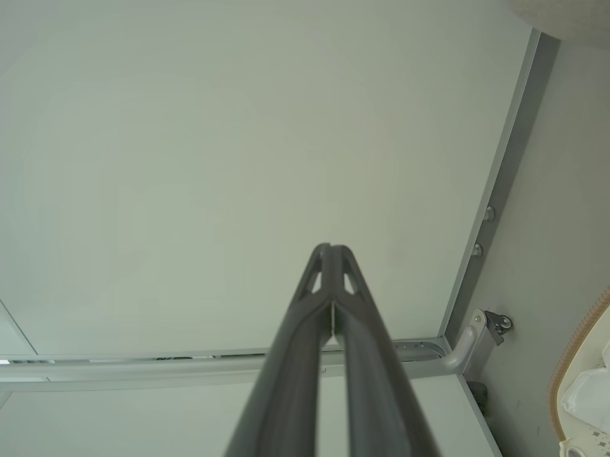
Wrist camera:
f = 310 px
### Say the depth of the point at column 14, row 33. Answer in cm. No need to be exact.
51 centimeters, roughly.

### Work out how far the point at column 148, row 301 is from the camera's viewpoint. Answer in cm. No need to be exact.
That's 80 centimeters.

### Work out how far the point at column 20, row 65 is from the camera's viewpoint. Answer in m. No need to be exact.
I'd say 0.53 meters.

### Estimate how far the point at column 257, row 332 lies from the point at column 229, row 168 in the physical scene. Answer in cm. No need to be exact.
Roughly 47 centimeters in a straight line.

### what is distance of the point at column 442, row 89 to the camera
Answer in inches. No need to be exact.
I'd say 22 inches.

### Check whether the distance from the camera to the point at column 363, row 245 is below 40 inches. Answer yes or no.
yes

